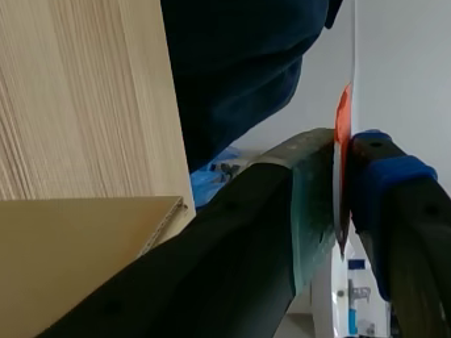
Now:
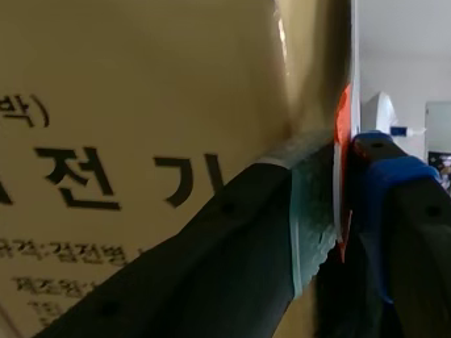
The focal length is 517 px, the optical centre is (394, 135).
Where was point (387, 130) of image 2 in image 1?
[345, 263]
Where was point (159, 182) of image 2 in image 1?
out of view
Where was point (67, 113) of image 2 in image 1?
out of view
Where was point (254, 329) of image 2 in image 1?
on the gripper
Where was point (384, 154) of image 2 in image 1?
on the gripper
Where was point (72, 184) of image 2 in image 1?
out of view
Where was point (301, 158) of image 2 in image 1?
on the gripper
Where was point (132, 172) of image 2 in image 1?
out of view
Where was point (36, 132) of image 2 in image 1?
out of view
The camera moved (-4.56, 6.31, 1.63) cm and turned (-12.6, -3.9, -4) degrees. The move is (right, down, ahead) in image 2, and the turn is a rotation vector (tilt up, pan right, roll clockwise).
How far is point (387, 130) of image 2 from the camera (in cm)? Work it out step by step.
In image 1: (345, 263)
Lens distortion: small
With the camera's turn undone = (345, 263) rotated by (12.6, 3.9, 4) degrees = (377, 144)
Disparity in y = 144 − 130 = 14 px
Pixels from centre = 144 − 135 = 9 px
Depth = (focal length × move down − pixels from centre × move ahead) / disparity = (517 × 6.31 − 9 × 1.63) / 14 = (3262.27 − 14.67) / 14 = 3247.6 / 14 = 232.0 cm
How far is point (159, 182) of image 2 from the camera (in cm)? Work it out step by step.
In image 1: out of view, so can't triangulate
Depth ≈ 12.0 cm
